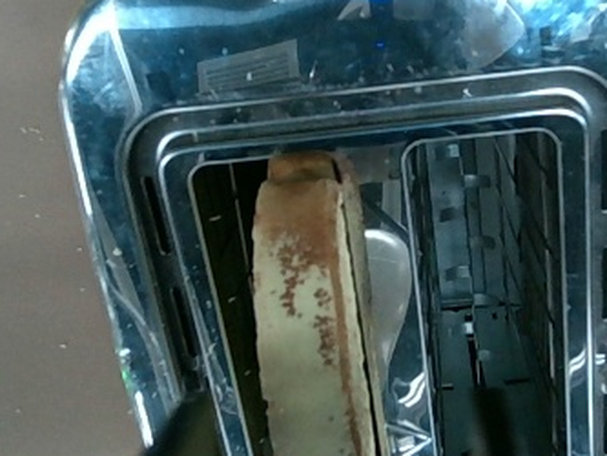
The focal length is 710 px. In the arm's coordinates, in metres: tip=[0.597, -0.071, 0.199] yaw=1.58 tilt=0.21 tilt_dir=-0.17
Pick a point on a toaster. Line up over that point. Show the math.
Toaster: pixel (467, 37)
Spot straight below the gripper: (342, 420)
Offset right in the image ≈ 0.029 m
Offset up in the image ≈ 0.085 m
Image right, in the arm's axes = (cos(yaw), sin(yaw)) = (cos(1.58), sin(1.58)) = (-0.009, 1.000)
Image up, in the arm's axes = (-sin(yaw), cos(yaw)) = (-1.000, -0.009)
Move = offset right × image right + offset up × image up = 0.029 × (-0.009, 1.000) + 0.085 × (-1.000, -0.009) = (-0.085, 0.028) m
Target = tip + move = (0.597, -0.071) + (-0.085, 0.028) = (0.512, -0.043) m
Distance to move = √((-0.085)² + 0.028²) = 0.089 m
Lined up to begin with (within 0.02 m)? 0.089 ≥ 0.02, so no
